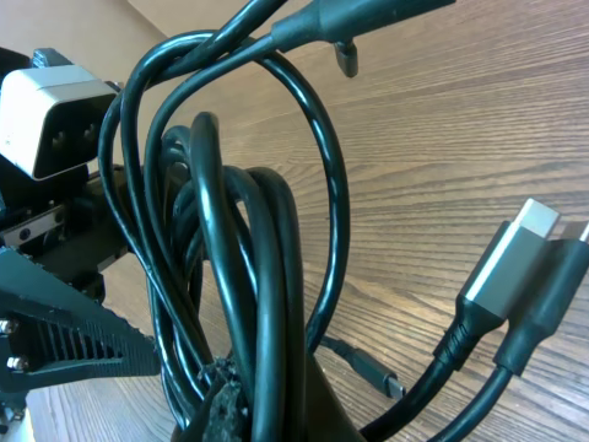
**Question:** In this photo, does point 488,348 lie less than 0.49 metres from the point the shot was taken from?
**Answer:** Yep.

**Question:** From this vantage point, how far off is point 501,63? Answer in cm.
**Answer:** 36.0 centimetres.

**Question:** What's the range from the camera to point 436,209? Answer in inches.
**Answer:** 13.3 inches.

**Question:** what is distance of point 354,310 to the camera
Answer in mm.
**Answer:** 348 millimetres.

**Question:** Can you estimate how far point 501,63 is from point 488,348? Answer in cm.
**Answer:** 25.3 centimetres.

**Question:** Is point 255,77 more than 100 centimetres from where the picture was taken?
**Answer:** Nope.

